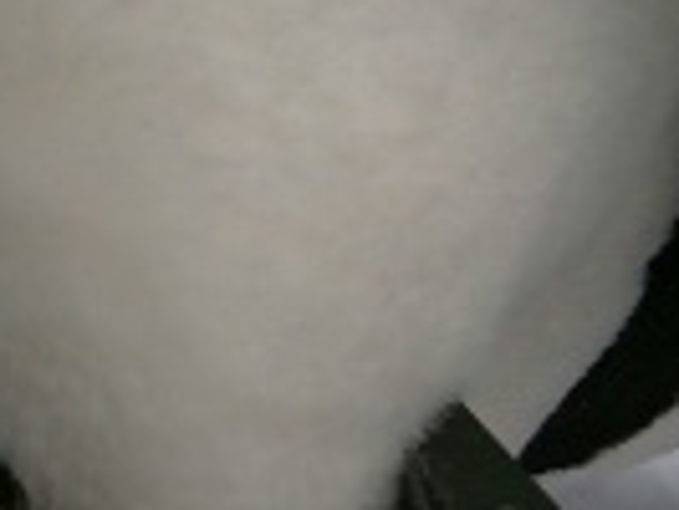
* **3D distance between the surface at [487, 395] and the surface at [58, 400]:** 1.7 inches
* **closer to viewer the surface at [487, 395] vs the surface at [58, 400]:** the surface at [58, 400]
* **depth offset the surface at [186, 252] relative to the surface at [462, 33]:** -0.9 inches
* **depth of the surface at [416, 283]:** 3.2 inches
